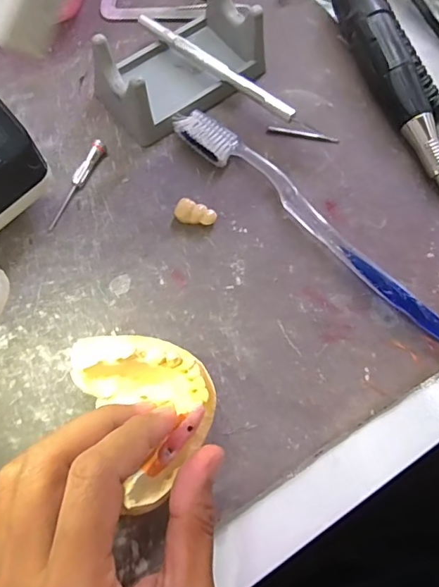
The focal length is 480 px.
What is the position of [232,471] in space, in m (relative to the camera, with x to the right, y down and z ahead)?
(0.006, 0.083, 0.223)

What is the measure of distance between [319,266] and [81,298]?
0.420 ft

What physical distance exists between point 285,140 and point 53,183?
138 mm

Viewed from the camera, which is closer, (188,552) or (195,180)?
(188,552)

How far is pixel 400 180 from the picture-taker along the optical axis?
281mm

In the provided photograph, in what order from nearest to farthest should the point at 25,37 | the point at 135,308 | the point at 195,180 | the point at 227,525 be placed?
1. the point at 25,37
2. the point at 227,525
3. the point at 135,308
4. the point at 195,180

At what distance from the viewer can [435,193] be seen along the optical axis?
0.278m

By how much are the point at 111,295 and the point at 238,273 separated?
69 millimetres

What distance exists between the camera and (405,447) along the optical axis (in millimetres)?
231

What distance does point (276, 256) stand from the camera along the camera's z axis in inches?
10.30

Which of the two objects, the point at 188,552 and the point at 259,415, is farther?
the point at 259,415

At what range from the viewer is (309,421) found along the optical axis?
0.232 m

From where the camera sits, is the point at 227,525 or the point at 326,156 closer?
the point at 227,525

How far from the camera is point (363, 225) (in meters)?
0.270

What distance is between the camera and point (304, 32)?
1.050ft

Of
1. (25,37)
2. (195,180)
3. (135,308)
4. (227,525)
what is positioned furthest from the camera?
(195,180)

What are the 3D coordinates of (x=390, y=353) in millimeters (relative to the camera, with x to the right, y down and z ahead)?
(88, 31, 245)

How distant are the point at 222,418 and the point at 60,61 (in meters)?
0.243

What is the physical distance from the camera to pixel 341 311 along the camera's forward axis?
0.826ft

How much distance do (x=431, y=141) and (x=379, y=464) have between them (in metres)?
0.181

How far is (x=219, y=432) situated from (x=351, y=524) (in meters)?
0.277

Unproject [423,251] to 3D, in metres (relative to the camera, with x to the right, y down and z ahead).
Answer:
(0.113, -0.023, 0.266)

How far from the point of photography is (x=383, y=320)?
25.2 cm
